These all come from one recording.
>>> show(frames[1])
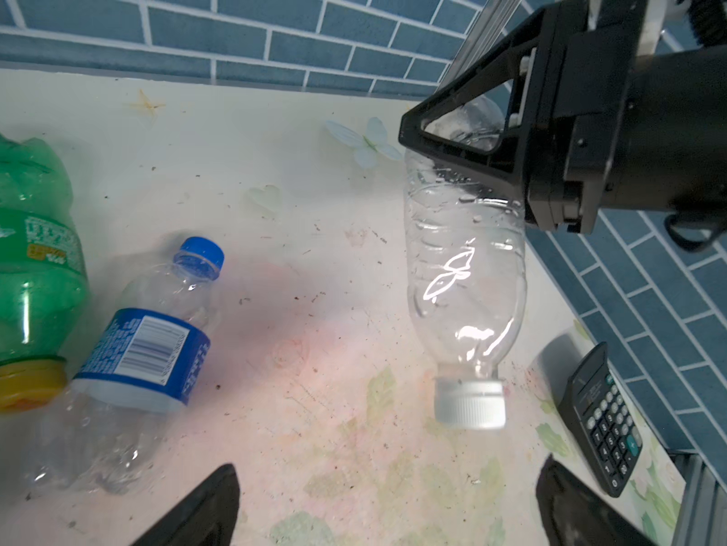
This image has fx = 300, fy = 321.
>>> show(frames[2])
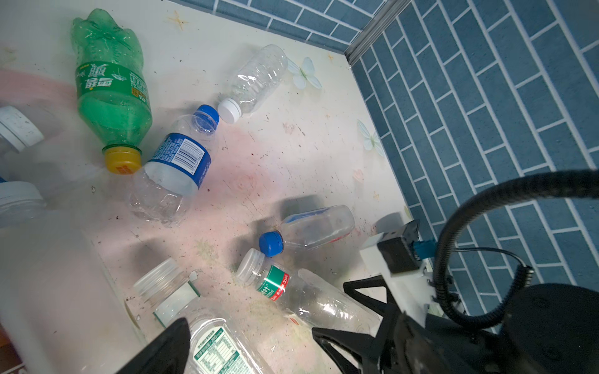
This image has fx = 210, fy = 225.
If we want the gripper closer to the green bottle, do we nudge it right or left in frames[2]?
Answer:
left
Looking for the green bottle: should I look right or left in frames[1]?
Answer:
left
